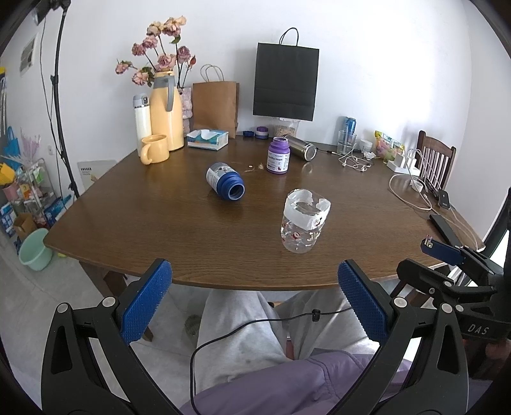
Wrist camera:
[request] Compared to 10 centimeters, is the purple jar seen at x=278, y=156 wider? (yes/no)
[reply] no
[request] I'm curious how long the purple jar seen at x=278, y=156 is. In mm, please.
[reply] 107
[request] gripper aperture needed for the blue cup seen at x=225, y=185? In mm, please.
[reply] 63
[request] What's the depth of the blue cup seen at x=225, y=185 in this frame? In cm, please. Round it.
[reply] 40
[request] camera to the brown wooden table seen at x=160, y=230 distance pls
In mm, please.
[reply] 338
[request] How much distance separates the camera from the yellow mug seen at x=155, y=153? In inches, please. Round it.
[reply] 22
